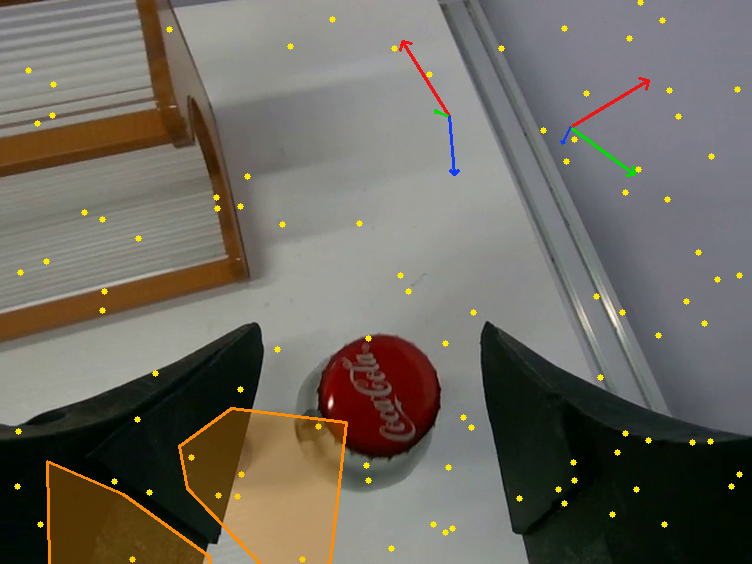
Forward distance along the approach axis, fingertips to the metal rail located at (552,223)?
255 mm

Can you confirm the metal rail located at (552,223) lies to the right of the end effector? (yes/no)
Yes

